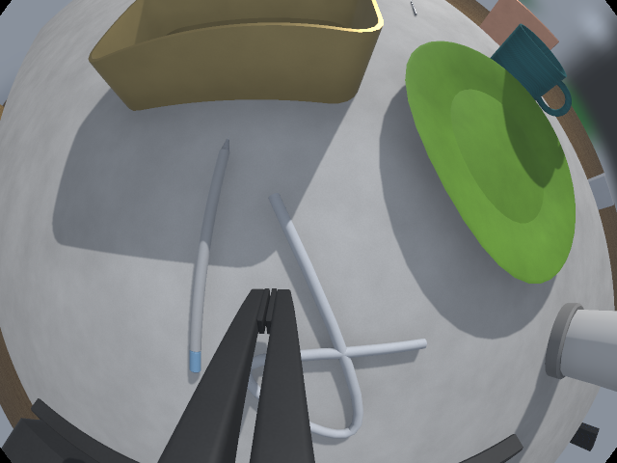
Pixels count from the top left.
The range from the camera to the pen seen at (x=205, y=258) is 0.121 m.
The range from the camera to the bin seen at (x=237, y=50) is 0.100 m.
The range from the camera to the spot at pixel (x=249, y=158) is 0.138 m.
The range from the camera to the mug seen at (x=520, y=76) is 0.154 m.
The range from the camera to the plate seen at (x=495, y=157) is 0.152 m.
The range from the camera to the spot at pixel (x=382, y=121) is 0.150 m.
